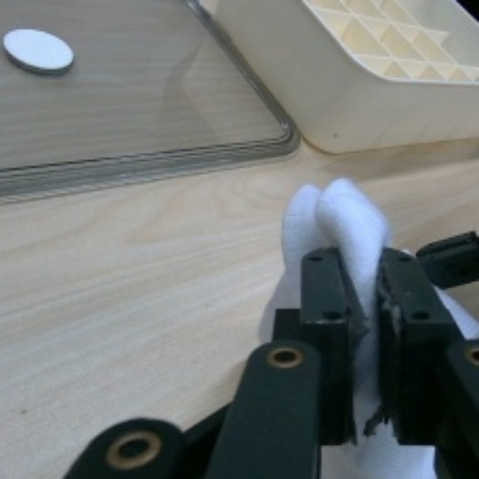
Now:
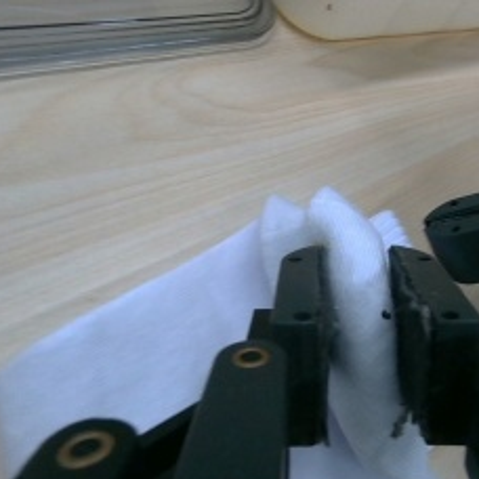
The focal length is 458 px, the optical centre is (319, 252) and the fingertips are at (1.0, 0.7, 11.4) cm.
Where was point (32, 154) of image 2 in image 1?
[170, 224]
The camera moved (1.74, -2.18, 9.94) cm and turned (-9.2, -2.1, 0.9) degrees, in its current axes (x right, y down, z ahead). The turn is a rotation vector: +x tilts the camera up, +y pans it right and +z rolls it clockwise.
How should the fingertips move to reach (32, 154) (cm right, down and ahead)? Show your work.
Match in image 1: (170, 224)
Lens distortion: small
Without the rotation = (170, 224) rotated by (9.2, 2.1, -0.9) degrees = (184, 152)
Disparity in x = 184 - 32 = 152 px
Pixels from centre = 184 - 319 = -135 px
Depth = (focal length × move right - pixels from centre × move ahead) / disparity = (458 × 1.74 - (-135) × 9.94) / 152 = (796.92 - (-1341.9)) / 152 = 2138.82 / 152 = 14.1 cm
Right of the camera = (x - centre x) × depth / focal length = (32 - 319) × 14.1 / 458 = -8.8 cm
Down from the camera = (y - centre y) × depth / focal length = (154 - 252) × 14.1 / 458 = -3.0 cm
From the fingertips = (right, down, depth) - fingertips = (-8.8, -3.0, 14.1) - (1.0, 0.7, 11.4) = (-9.8, -3.7, 2.7) cm
Between the fingers? no
